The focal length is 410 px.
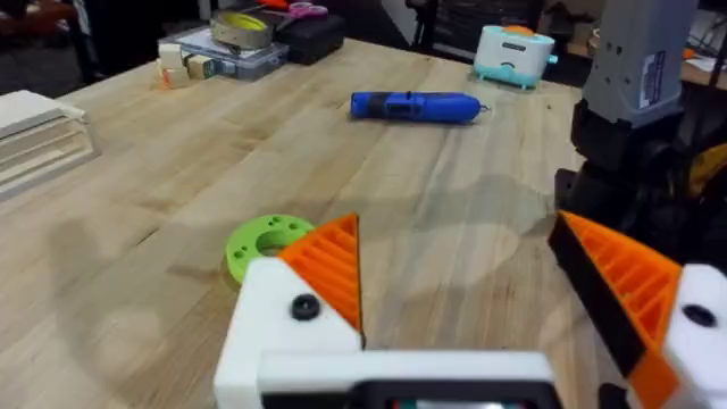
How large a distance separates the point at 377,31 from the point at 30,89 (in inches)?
86.14

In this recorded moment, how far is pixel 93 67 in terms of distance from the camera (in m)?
2.462

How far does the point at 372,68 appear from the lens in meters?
0.818

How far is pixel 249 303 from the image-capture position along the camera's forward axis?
13.0cm

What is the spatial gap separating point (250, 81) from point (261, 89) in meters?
0.035

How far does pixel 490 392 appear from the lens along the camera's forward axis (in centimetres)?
9.6

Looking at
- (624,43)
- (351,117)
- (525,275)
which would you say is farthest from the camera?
(351,117)

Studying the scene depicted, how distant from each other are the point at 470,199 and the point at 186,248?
319mm

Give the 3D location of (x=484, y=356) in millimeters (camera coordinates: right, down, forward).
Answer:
(31, 37, 104)

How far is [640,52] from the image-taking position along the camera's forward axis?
33.7 centimetres

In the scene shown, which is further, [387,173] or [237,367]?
[387,173]

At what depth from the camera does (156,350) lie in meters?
0.302

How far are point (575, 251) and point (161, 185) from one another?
16.67 inches

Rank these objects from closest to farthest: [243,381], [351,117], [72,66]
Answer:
1. [243,381]
2. [351,117]
3. [72,66]

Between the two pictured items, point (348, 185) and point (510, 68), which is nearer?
point (348, 185)

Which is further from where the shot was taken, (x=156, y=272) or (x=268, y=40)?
(x=268, y=40)

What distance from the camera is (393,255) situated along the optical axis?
40.7cm

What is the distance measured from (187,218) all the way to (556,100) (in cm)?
69.1

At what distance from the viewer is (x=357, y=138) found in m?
0.588

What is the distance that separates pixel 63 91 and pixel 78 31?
1.213 feet

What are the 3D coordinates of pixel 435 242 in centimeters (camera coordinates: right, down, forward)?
(7.8, 3.5, 42.9)

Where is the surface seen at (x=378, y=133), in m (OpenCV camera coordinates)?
(0.027, -0.110, 0.607)

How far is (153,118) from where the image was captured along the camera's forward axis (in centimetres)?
57.4
